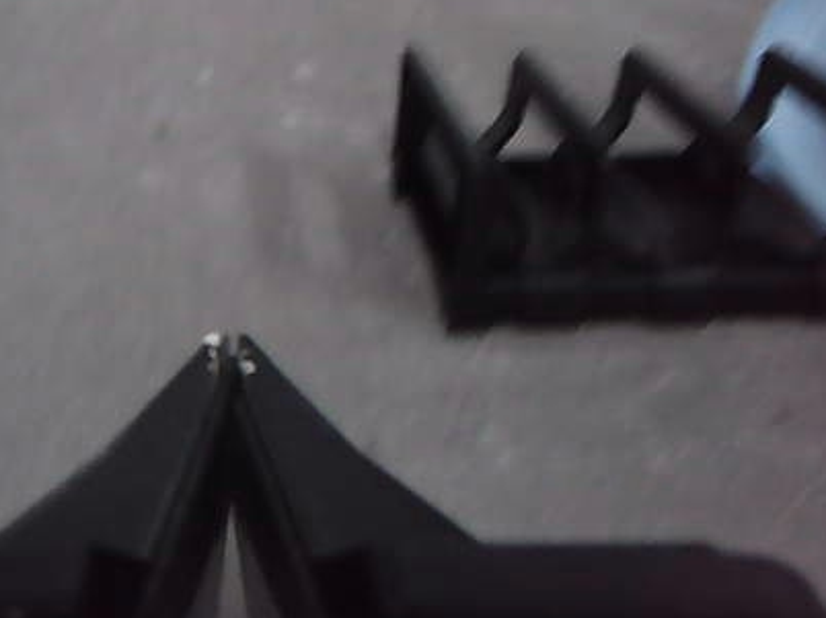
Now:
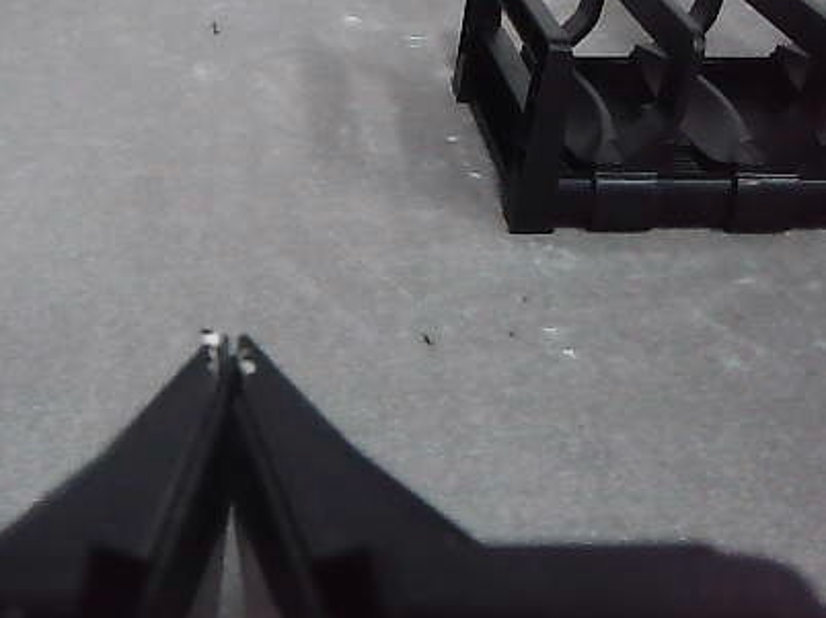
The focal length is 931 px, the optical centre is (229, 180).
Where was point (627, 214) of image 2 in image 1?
[557, 312]
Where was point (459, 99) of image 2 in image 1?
[397, 197]
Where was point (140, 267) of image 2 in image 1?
[90, 384]
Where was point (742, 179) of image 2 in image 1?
[662, 276]
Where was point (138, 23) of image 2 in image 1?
[87, 128]
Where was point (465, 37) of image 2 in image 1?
[399, 139]
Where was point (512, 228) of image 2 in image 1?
[450, 328]
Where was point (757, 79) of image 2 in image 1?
[673, 175]
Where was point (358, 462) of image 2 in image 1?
on the gripper
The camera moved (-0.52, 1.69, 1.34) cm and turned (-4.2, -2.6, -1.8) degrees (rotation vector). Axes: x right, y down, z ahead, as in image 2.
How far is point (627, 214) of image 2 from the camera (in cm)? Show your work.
In image 1: (557, 312)
Lens distortion: small
Corrected for the turn = (557, 312) rotated by (4.2, 2.6, 1.8) degrees = (599, 256)
Parallax in y = 256 - 214 = 42 px
Pixels from centre = 256 - 180 = 76 px
Depth = (focal length * move down - pixels from centre * move ahead) / parallax = (931 * 1.69 - 76 * 1.34) / 42 = (1573.39 - 101.84) / 42 = 1471.55 / 42 = 35.0 cm
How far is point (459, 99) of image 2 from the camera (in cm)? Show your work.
In image 1: (397, 197)
Lens distortion: small
Corrected for the turn = (397, 197) rotated by (4.2, 2.6, 1.8) degrees = (442, 135)
Parallax in y = 135 - 99 = 36 px
Pixels from centre = 135 - 180 = -45 px
Depth = (focal length * move down - pixels from centre * move ahead) / parallax = (931 * 1.69 - (-45) * 1.34) / 36 = (1573.39 - (-60.3)) / 36 = 1633.69 / 36 = 45.4 cm
